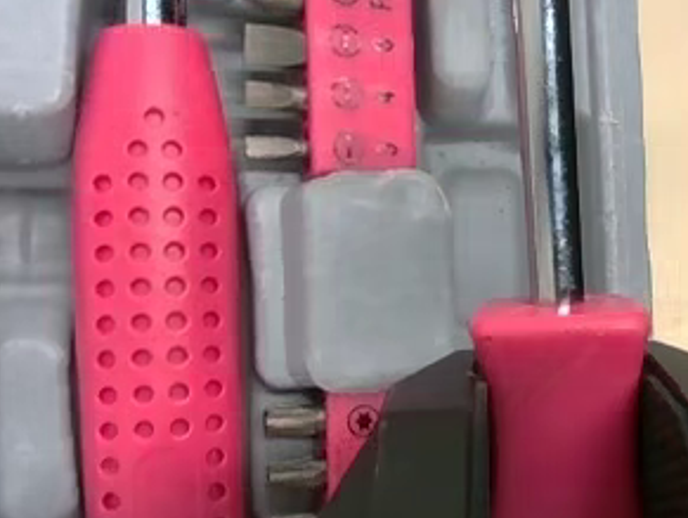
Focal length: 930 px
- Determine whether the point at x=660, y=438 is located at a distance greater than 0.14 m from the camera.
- No
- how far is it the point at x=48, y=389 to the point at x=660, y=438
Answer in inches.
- About 3.4 in
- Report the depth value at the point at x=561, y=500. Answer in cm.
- About 8.4 cm
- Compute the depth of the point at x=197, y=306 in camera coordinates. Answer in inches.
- About 5.2 in
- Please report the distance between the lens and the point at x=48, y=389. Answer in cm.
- About 13.3 cm
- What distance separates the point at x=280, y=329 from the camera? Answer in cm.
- About 13.6 cm
